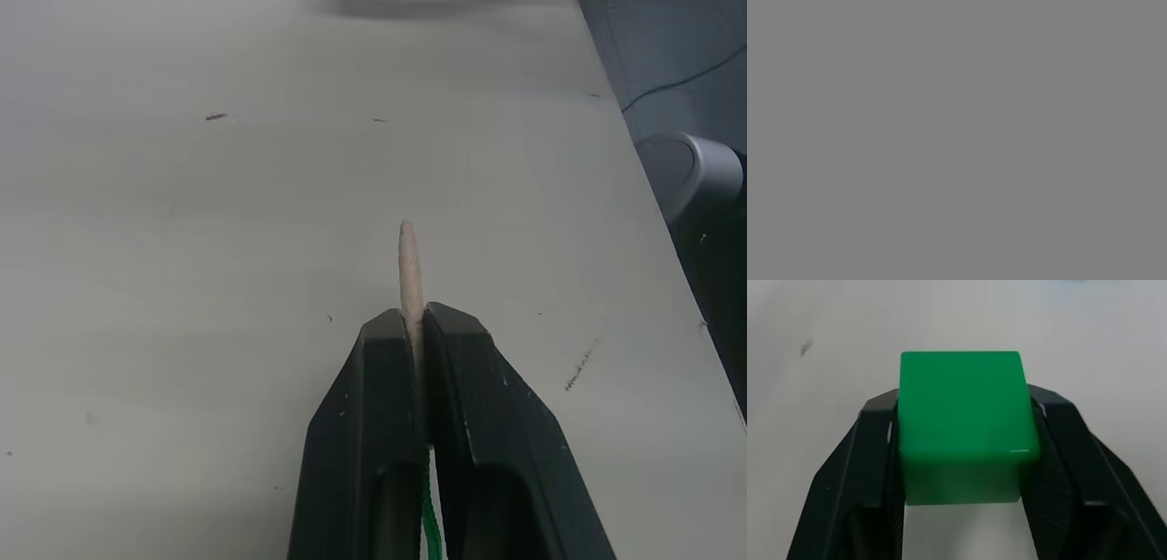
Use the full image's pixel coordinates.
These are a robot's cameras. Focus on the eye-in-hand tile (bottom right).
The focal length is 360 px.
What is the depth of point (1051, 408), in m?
0.072
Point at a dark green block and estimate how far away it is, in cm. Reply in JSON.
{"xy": [966, 422], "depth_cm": 7.4}
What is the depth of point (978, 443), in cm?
7.1
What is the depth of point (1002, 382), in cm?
8.0
